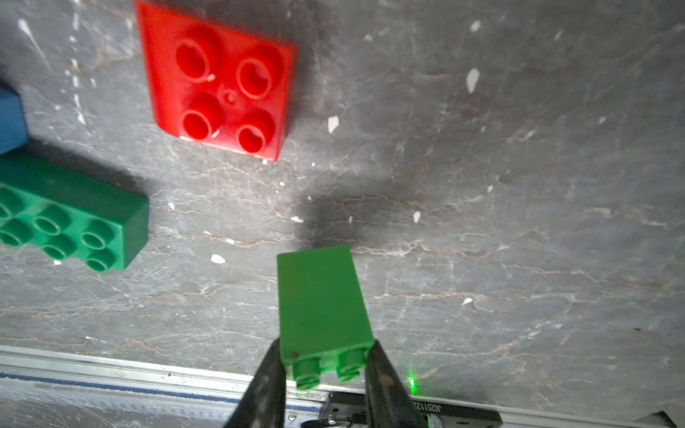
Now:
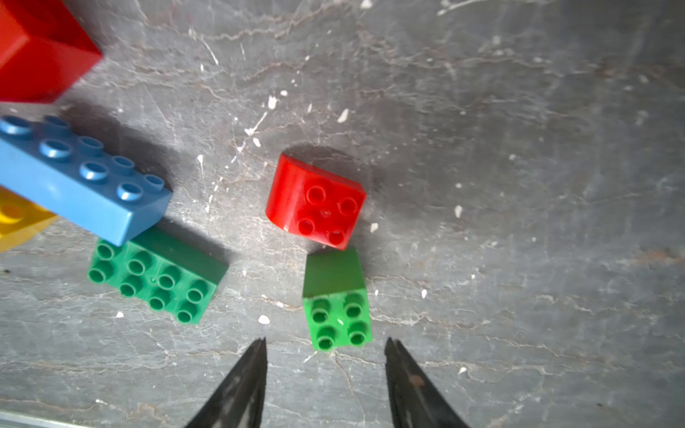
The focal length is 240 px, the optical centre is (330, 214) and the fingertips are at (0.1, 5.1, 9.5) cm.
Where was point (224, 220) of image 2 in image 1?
[113, 133]
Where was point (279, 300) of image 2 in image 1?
[227, 236]
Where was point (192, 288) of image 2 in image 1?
[86, 231]
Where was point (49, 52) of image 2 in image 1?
out of view
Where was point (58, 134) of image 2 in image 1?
out of view
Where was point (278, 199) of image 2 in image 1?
[157, 85]
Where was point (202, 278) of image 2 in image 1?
[98, 218]
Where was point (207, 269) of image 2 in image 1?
[108, 205]
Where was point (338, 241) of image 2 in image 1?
[258, 147]
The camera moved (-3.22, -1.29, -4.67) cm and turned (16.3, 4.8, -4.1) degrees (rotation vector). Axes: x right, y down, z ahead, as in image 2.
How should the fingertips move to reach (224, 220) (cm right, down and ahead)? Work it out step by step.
Same point in image 1: (113, 133)
Lens distortion: small
With the camera's turn undone = (113, 133) rotated by (-16.3, -4.8, 4.1) degrees = (94, 185)
Parallax in x = 94 − 224 = -130 px
Pixels from centre = 94 − 330 = -236 px
Depth = (focal length × move right − pixels from centre × move ahead) / parallax = (240 × (-3.22) − (-236) × (-4.67)) / (-130) = (-772.8 − 1102.12) / (-130) = -1874.92 / (-130) = 14.4 cm
Right of the camera = (x − centre x) × depth / focal length = (224 − 330) × 14.4 / 240 = -6.4 cm
Down from the camera = (y − centre y) × depth / focal length = (220 − 214) × 14.4 / 240 = 0.4 cm
From the fingertips = (right, down, depth) − fingertips = (-6.4, 0.4, 14.4) − (0.1, 5.1, 9.5) = (-6.5, -4.7, 4.9) cm
Between the fingers? no
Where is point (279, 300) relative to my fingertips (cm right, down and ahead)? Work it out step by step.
Same point in image 1: (227, 236)
Lens distortion: small
With the camera's turn undone = (227, 236) rotated by (-16.3, -4.8, 4.1) degrees = (190, 302)
Parallax in x = 190 − 279 = -89 px
Pixels from centre = 190 − 330 = -140 px
Depth = (focal length × move right − pixels from centre × move ahead) / parallax = (240 × (-3.22) − (-140) × (-4.67)) / (-89) = (-772.8 − 653.8) / (-89) = -1426.6 / (-89) = 16.0 cm
Right of the camera ≈ -3.4 cm
Down from the camera ≈ 5.4 cm
From the fingertips = (right, down, depth) − fingertips = (-3.4, 5.4, 16.0) − (0.1, 5.1, 9.5) = (-3.5, 0.3, 6.5) cm
Between the fingers? no
